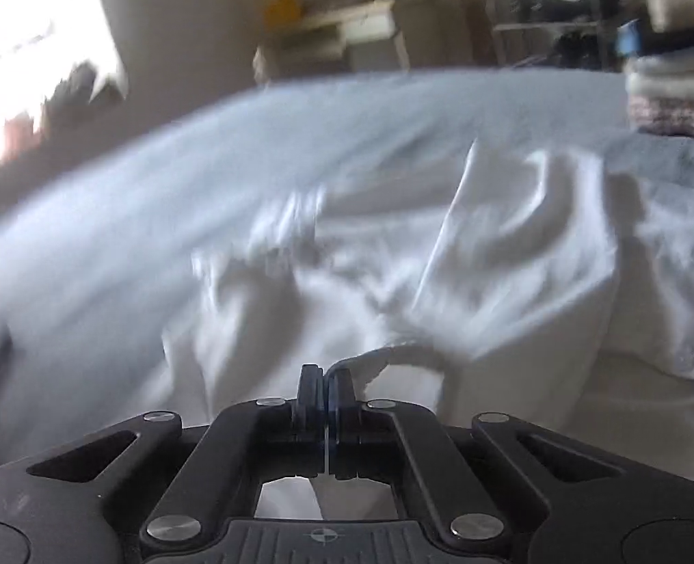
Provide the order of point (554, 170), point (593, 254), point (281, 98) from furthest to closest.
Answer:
point (281, 98)
point (554, 170)
point (593, 254)

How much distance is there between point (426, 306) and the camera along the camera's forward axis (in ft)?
1.128

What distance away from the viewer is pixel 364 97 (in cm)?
100.7

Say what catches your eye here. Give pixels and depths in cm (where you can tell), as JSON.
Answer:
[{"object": "grey-blue bed", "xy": [105, 206]}, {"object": "white button shirt", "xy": [496, 247], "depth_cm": 36.9}]

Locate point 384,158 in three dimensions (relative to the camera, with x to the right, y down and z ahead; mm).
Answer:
(49, -159, 649)

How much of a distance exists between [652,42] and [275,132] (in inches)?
27.02

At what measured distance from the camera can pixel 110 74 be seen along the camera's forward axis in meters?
1.983

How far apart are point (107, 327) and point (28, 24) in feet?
8.369

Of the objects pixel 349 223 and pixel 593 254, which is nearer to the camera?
pixel 593 254

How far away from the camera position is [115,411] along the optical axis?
349mm

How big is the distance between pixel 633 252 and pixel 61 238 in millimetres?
813

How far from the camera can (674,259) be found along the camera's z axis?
30.5cm

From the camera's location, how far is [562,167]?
1.353ft

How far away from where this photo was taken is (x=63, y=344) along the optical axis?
18.01 inches

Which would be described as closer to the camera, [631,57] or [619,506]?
[619,506]

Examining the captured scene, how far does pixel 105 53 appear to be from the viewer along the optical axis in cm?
192.9

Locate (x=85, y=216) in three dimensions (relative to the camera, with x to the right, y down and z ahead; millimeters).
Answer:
(-464, -114, 829)

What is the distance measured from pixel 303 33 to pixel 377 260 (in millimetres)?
1929
